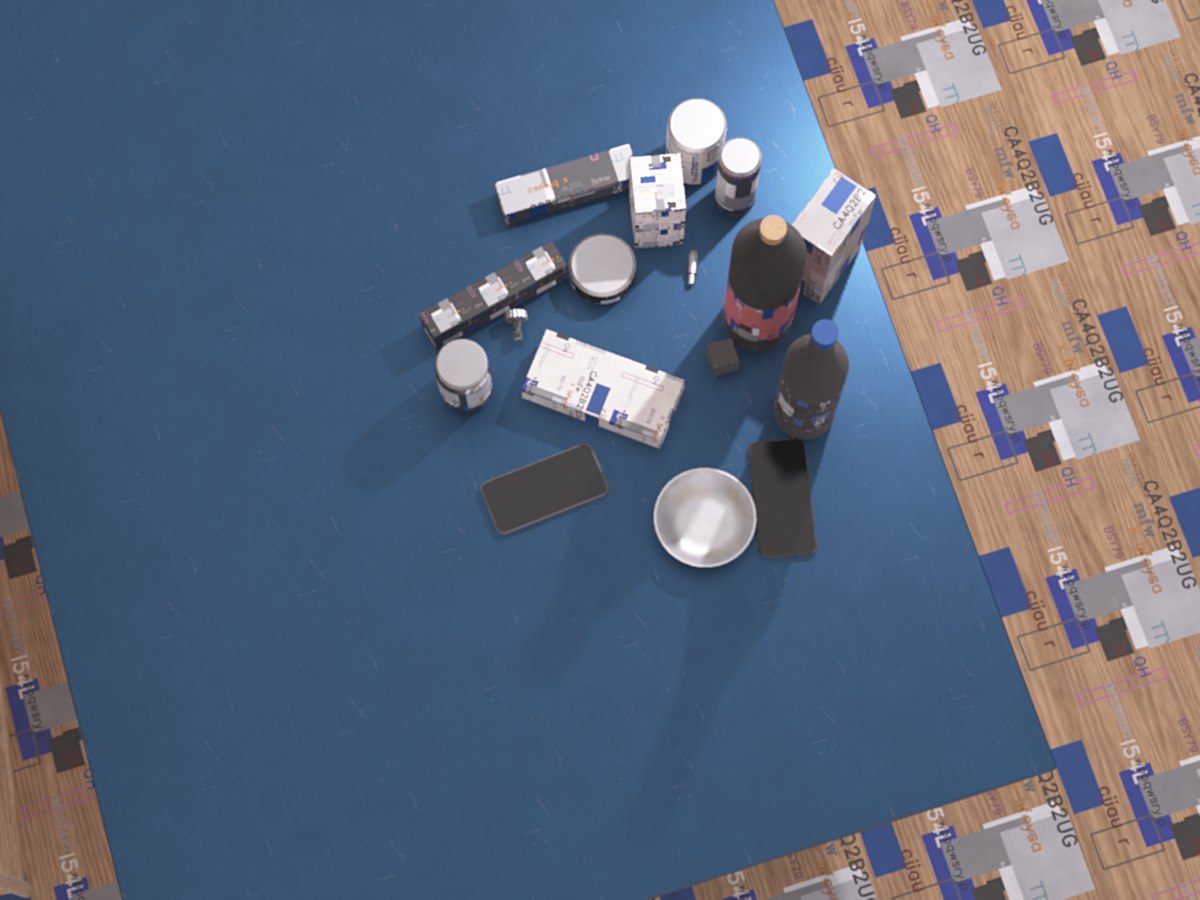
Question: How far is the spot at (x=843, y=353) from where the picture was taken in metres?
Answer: Roughly 2.65m.

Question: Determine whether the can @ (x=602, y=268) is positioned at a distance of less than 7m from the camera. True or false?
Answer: true

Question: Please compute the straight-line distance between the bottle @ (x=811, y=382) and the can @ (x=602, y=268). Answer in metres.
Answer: They're about 0.36m apart.

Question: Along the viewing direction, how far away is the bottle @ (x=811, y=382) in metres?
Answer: That's 2.64m.

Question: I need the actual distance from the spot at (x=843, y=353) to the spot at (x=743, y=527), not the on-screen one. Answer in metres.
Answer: Roughly 0.27m in a straight line.

